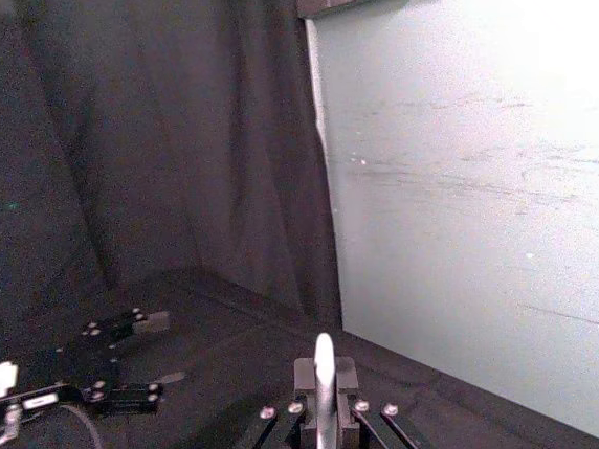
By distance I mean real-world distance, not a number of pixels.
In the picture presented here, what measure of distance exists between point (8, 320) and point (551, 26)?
0.97m

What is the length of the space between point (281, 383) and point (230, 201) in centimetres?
48.8

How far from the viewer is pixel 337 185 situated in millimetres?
923

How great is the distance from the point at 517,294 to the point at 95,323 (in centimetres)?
64.3

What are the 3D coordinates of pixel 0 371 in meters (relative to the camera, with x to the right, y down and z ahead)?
(-0.247, 0.121, 0.338)

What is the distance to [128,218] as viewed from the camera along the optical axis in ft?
2.66

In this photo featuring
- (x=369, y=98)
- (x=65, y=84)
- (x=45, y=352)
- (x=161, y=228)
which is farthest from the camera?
(x=161, y=228)

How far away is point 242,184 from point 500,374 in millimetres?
628

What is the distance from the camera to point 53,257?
2.425 ft

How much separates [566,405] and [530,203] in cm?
35.3

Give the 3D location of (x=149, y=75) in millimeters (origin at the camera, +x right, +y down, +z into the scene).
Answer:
(-280, -278, 758)

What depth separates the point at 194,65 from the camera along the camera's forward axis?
789 millimetres

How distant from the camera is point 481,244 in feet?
2.37

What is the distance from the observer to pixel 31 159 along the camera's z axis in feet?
2.23

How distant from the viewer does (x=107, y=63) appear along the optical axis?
716 millimetres

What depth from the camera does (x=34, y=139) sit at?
0.68 m

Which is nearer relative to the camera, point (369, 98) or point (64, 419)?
point (64, 419)

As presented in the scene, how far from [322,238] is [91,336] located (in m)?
0.60

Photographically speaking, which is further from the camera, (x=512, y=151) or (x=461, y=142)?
(x=461, y=142)

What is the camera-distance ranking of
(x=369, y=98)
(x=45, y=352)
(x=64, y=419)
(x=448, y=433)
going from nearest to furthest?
(x=45, y=352)
(x=448, y=433)
(x=64, y=419)
(x=369, y=98)

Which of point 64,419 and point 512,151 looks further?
point 512,151

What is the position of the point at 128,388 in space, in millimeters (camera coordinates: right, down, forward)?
(-142, 137, 342)

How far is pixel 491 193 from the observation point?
26.86 inches
